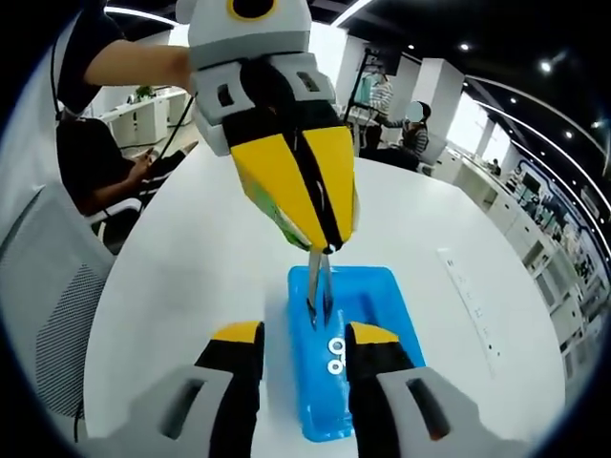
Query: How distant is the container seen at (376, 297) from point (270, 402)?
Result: That's roughly 17.2 centimeters.
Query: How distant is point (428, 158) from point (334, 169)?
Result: That's roughly 220.9 centimeters.
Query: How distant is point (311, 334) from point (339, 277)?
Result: That's roughly 7.0 centimeters.
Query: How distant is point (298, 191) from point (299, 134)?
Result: That's roughly 2.8 centimeters.
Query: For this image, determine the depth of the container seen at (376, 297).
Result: About 23.2 centimeters.
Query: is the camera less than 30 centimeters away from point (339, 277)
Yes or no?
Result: Yes.
